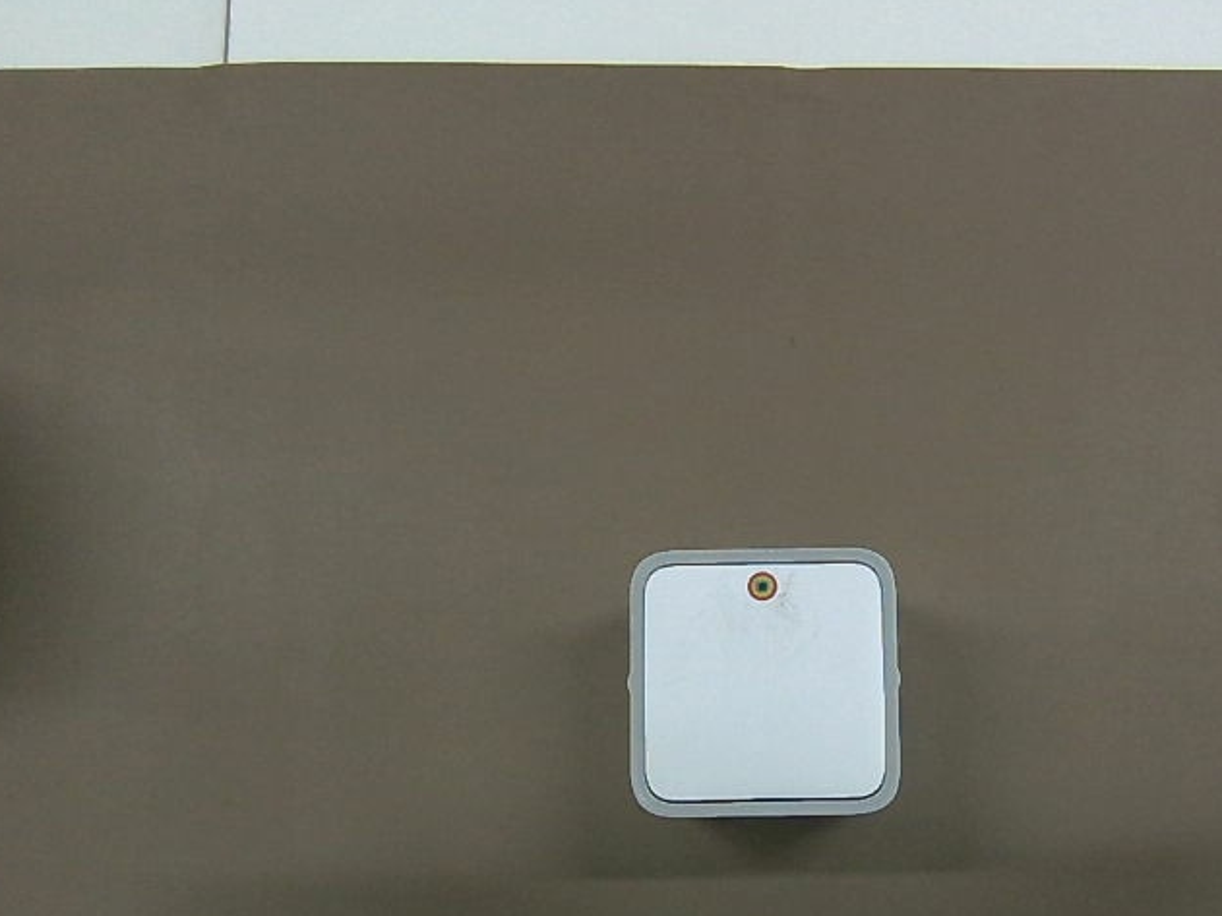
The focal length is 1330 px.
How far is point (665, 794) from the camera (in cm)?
72.4
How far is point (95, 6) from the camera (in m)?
0.91
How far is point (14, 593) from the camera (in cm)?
85.7
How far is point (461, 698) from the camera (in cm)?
85.1
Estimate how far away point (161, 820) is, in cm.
84.2
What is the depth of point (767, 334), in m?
0.88
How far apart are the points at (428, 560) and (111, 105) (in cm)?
38.4
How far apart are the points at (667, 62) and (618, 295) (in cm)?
16.4
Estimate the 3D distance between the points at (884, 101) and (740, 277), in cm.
15.5
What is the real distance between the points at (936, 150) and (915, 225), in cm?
5.4
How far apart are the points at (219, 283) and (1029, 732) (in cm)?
61.1
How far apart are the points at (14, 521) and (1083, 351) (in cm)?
71.4
